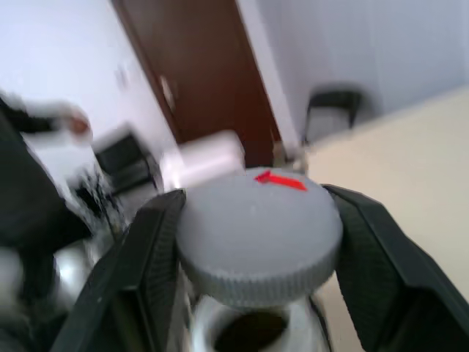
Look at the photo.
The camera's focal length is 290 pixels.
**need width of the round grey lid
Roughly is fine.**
5 cm

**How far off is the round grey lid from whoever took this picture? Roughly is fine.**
8 cm

